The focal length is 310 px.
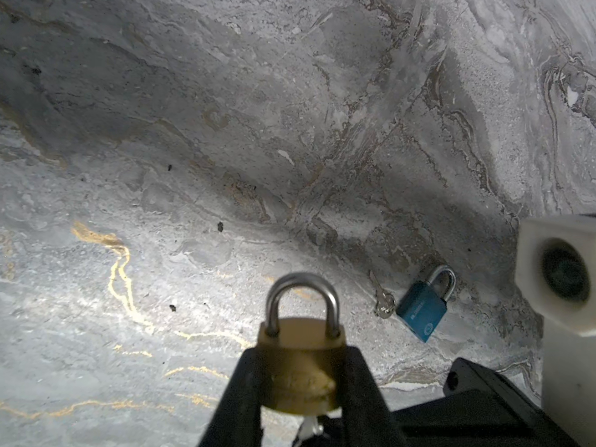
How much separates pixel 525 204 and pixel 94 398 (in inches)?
15.23

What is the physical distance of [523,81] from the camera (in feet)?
0.918

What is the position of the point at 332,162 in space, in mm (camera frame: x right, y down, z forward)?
(25, -43, 220)

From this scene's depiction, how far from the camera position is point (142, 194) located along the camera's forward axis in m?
0.179

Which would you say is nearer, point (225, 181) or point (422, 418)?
point (422, 418)

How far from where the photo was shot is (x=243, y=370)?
0.083m

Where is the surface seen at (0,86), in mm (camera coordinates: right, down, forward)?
(-146, -63, 146)

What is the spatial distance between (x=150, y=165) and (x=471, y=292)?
0.295 metres

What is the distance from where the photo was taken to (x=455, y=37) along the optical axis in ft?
0.794

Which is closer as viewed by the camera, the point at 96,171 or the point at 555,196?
the point at 96,171

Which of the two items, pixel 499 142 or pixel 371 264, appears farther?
pixel 499 142

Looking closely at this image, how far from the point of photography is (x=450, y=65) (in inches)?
9.64

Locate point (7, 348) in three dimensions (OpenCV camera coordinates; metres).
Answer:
(-0.152, 0.060, 0.170)

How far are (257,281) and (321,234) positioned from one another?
0.055 meters

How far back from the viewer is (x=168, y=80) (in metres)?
0.172

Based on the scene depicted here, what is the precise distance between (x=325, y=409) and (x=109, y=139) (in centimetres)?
16.8

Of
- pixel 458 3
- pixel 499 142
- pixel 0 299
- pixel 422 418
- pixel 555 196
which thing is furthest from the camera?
pixel 555 196

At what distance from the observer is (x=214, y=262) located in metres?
0.202

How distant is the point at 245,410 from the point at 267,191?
14.8cm

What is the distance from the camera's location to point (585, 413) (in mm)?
114

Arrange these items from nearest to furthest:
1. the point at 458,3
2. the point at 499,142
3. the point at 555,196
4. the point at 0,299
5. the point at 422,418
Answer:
the point at 422,418
the point at 0,299
the point at 458,3
the point at 499,142
the point at 555,196

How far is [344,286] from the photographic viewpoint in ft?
0.796

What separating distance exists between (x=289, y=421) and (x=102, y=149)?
0.164 metres
